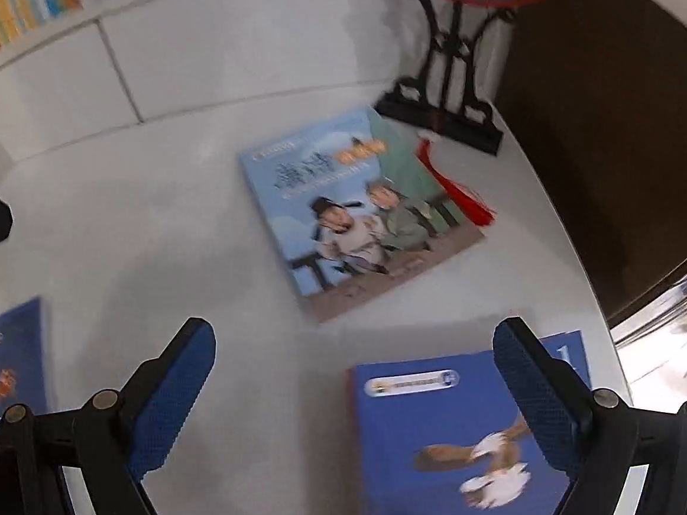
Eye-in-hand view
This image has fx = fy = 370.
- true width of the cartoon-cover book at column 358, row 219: 16.7 centimetres
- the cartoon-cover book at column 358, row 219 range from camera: 33.7 centimetres
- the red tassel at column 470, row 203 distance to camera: 35.0 centimetres
